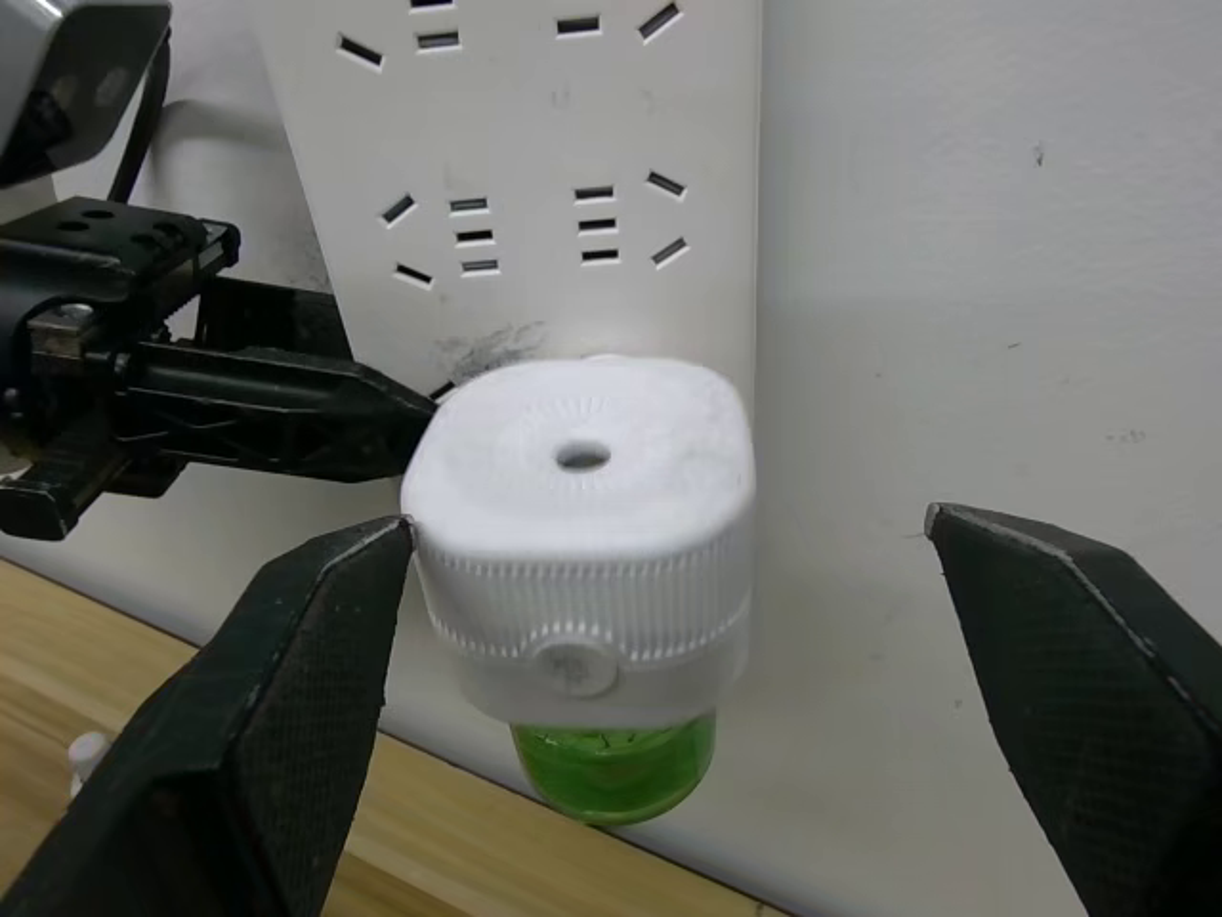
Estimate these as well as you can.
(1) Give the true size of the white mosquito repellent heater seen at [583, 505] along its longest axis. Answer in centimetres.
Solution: 9.1
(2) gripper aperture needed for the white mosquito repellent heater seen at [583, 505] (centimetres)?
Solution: 4.9
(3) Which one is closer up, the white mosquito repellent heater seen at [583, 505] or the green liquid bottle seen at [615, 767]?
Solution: white mosquito repellent heater
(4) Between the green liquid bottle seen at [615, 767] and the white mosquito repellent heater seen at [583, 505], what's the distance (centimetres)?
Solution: 6.1
